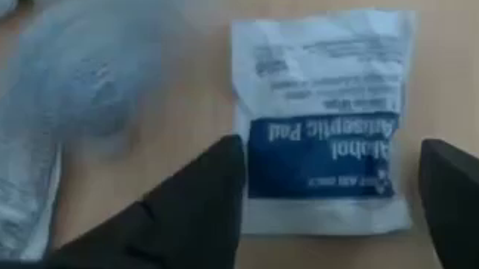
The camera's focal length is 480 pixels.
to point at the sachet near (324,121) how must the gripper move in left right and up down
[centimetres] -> left by 0.0, then up by 1.0
